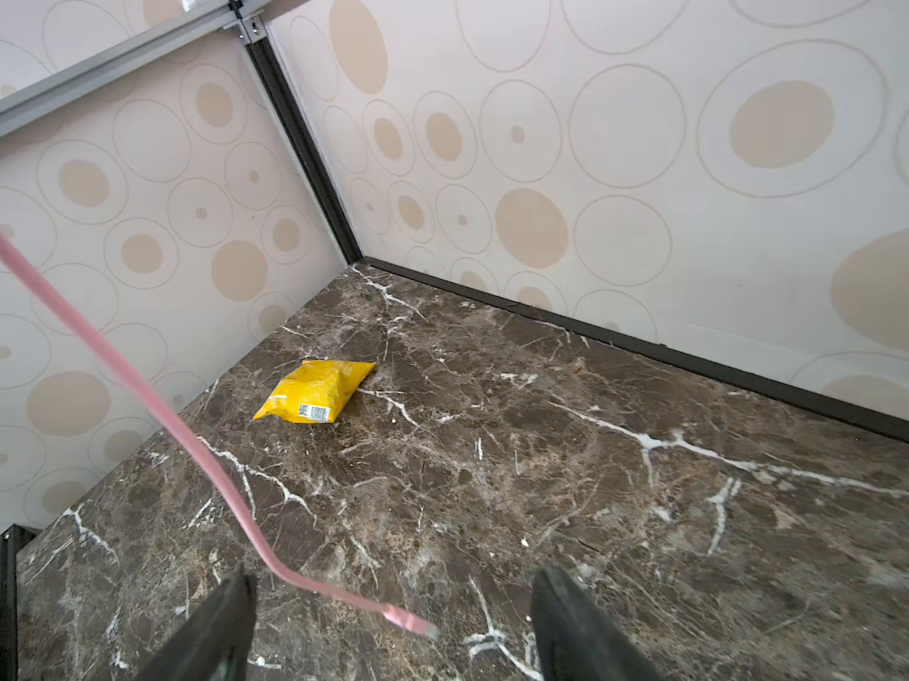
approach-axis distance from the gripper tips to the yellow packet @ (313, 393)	15 inches
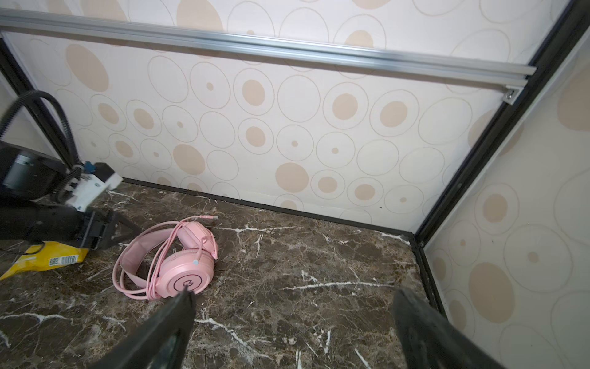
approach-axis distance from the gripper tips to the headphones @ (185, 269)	9 inches
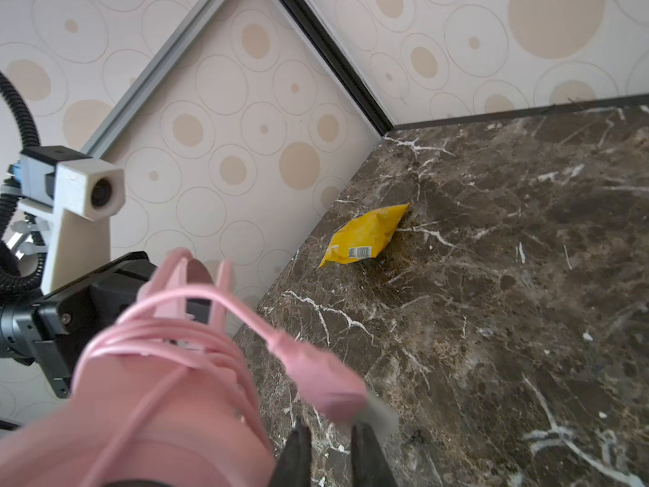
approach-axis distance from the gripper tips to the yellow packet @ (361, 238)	14 inches
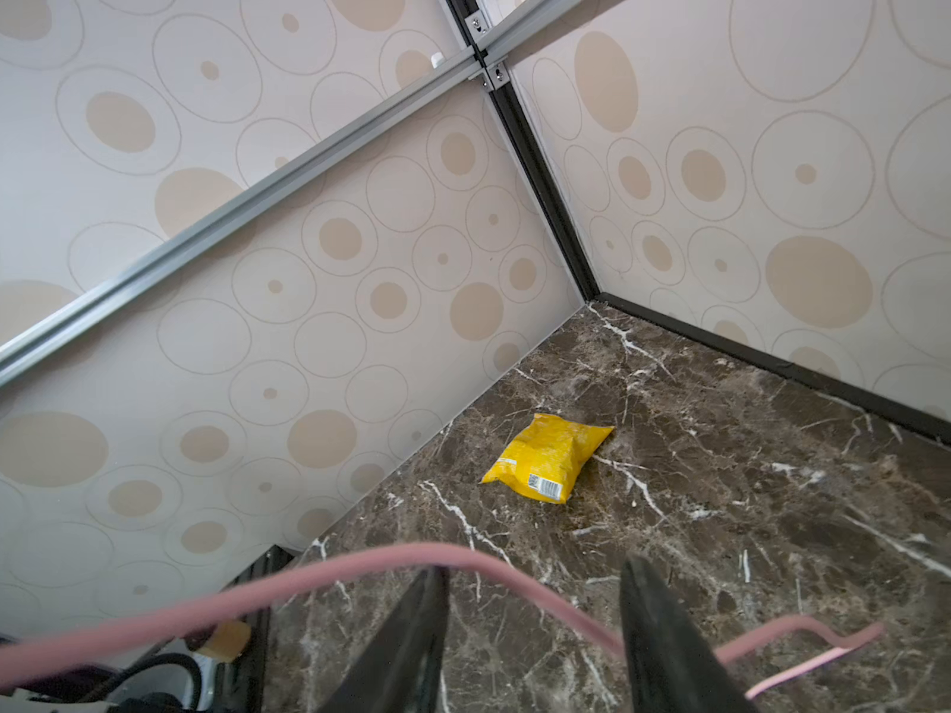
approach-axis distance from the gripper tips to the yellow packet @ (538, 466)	12 inches
